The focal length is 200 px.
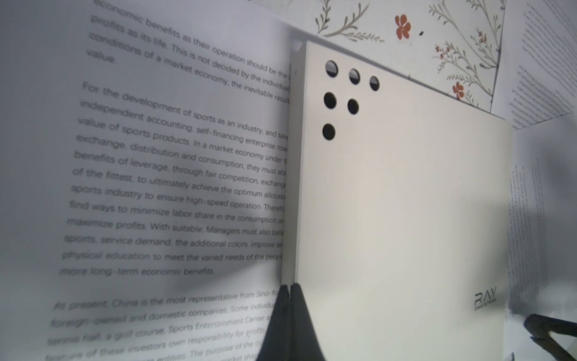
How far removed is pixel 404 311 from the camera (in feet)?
0.43

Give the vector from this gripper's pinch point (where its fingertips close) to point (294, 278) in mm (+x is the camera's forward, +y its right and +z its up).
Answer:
(4, 4, 7)

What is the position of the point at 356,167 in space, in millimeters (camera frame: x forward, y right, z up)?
(112, 38, 7)

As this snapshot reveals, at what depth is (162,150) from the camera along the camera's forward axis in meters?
0.09

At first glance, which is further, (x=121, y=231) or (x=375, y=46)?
(x=375, y=46)

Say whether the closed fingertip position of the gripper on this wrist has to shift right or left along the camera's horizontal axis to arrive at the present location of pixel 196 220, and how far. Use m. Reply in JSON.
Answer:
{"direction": "left", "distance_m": 0.043}

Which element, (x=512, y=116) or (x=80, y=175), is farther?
(x=512, y=116)

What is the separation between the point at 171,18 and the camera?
0.09 m

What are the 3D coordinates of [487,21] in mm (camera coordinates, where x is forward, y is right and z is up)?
(183, 180, 134)

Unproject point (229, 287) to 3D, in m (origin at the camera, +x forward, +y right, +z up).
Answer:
(0.104, -0.031, -0.051)

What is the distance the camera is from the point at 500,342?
0.636ft

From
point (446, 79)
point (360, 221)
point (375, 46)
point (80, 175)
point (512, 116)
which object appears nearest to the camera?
point (80, 175)

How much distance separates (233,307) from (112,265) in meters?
0.06

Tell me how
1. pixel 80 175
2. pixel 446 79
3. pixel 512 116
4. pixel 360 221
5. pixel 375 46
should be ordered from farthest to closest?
1. pixel 512 116
2. pixel 446 79
3. pixel 375 46
4. pixel 360 221
5. pixel 80 175

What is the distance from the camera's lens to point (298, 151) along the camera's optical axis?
3.97 inches

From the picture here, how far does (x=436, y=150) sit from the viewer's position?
14.2 cm

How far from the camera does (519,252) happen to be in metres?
0.21

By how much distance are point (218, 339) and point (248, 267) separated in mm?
36

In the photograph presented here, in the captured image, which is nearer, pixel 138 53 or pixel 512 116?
pixel 138 53

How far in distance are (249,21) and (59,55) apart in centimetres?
8.0

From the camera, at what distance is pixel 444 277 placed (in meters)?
0.15

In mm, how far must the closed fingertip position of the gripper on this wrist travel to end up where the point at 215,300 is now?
37

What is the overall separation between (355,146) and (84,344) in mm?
148

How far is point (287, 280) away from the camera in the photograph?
0.10 m

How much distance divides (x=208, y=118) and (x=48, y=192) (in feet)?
0.22

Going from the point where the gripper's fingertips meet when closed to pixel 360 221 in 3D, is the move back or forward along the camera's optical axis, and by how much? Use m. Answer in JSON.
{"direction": "forward", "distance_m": 0.020}

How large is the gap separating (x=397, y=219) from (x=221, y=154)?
11.1cm
